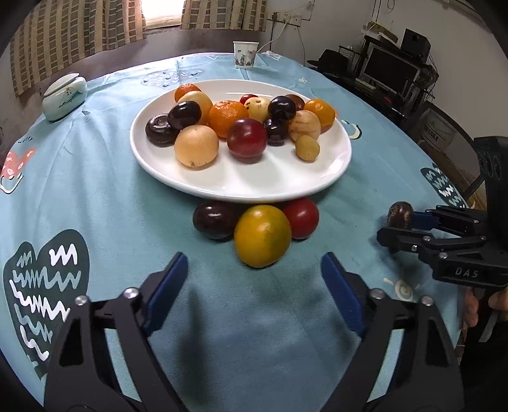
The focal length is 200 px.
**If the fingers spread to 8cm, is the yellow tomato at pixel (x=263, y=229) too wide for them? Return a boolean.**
false

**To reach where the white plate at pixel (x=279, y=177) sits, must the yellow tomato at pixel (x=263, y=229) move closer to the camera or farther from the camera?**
farther

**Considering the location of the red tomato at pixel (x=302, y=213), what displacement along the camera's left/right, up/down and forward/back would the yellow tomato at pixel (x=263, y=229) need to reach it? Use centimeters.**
right 3, up 1 and forward 2

